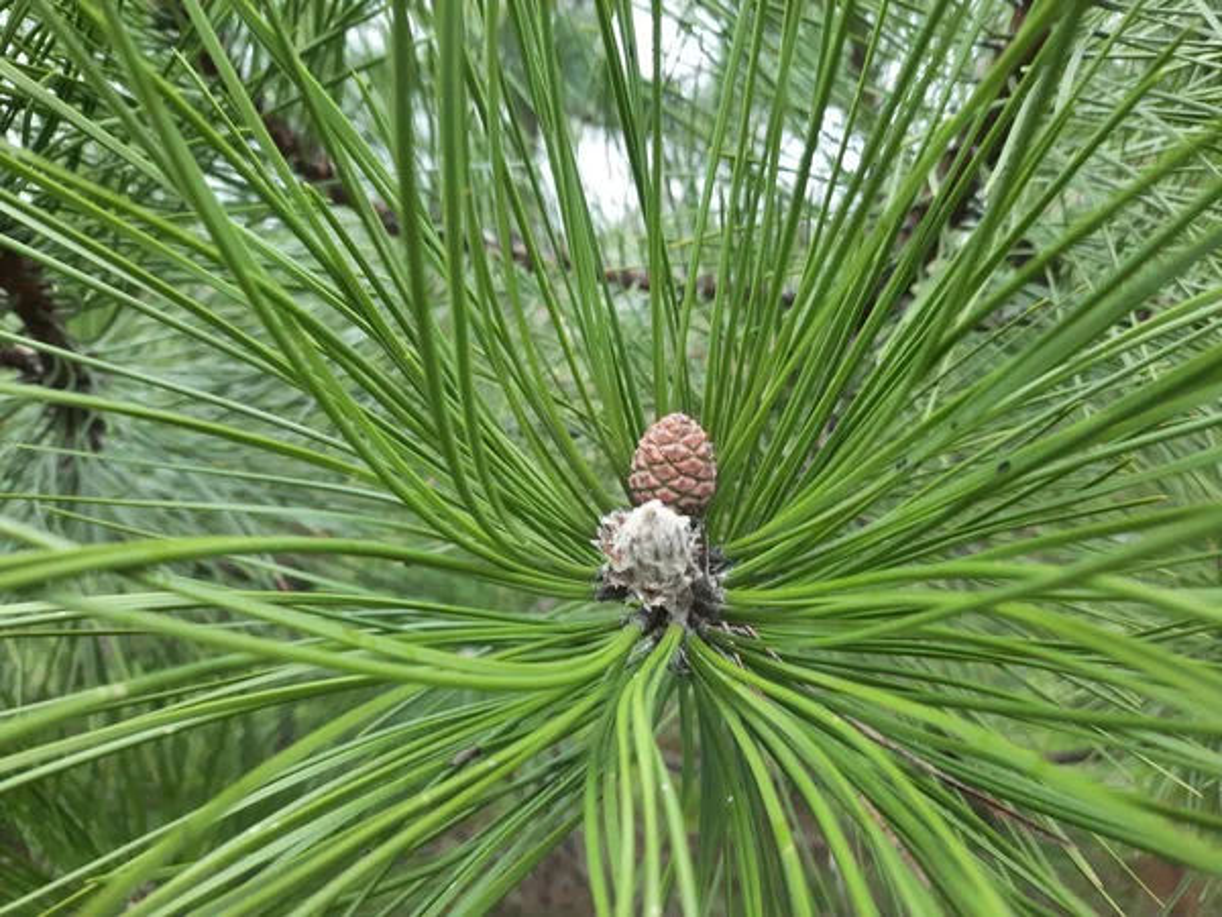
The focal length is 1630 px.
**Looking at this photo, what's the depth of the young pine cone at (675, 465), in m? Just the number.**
0.348

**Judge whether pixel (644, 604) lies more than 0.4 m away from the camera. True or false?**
false

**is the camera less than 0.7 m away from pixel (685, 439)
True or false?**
true

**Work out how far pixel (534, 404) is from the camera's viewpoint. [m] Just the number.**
0.338

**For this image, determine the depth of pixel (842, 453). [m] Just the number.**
0.322

